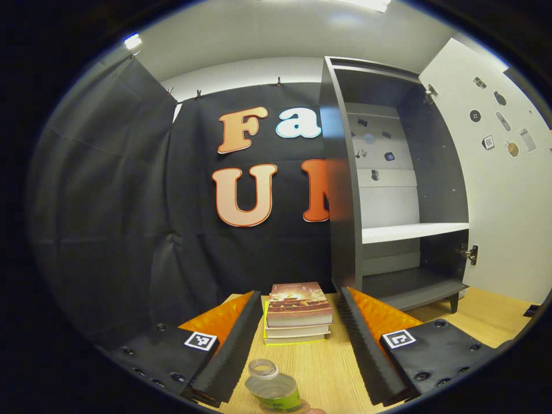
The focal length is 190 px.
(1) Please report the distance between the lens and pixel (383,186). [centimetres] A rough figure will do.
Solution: 59
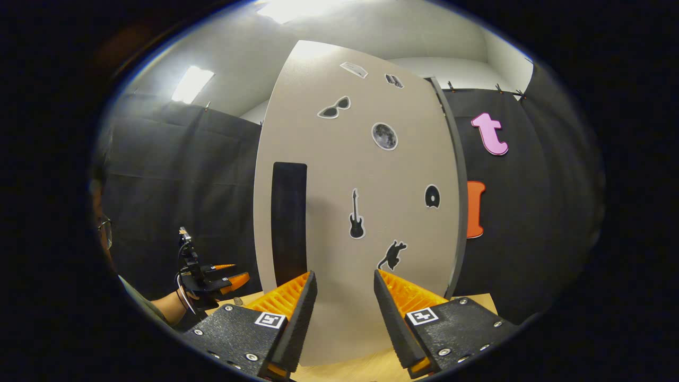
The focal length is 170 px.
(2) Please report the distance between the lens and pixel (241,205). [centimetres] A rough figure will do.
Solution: 108
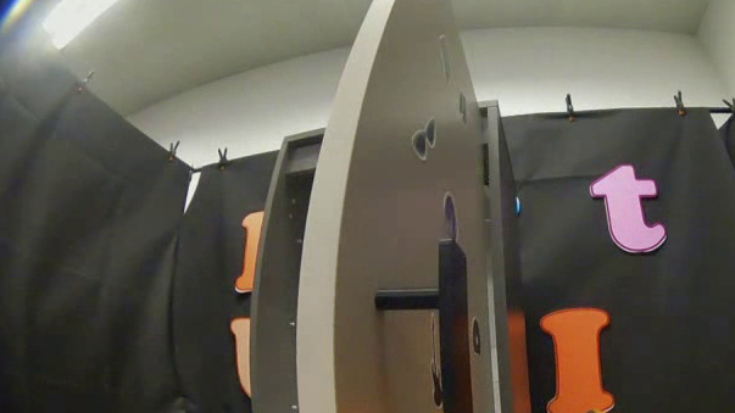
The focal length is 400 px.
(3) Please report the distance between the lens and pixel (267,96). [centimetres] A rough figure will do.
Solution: 238
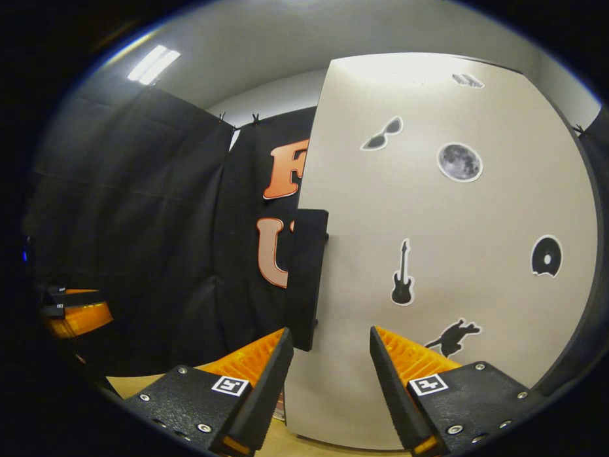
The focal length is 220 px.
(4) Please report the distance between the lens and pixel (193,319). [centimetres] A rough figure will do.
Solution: 97
